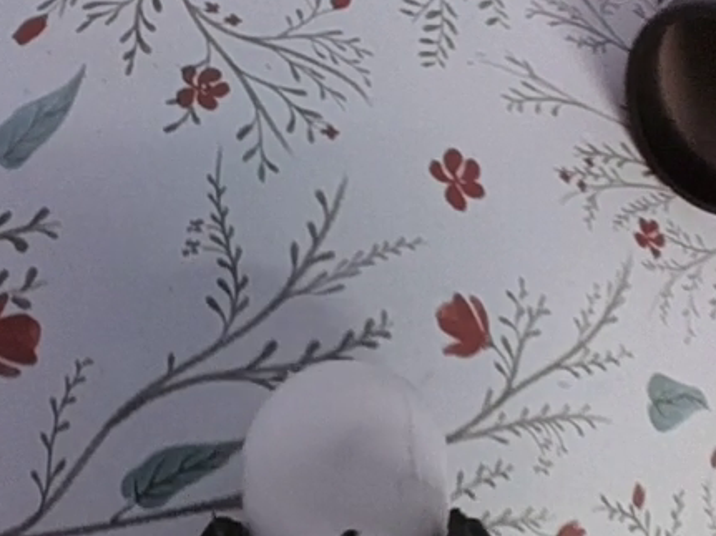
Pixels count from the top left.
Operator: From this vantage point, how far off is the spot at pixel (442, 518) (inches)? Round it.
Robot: 4
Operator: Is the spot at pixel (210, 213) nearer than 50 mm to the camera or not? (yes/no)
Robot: no
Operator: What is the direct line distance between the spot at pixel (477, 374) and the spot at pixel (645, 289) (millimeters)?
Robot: 70
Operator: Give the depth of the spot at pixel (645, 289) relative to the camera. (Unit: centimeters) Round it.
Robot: 16
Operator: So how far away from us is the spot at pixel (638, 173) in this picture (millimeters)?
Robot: 176
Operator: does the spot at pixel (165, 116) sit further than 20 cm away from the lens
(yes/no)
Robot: no
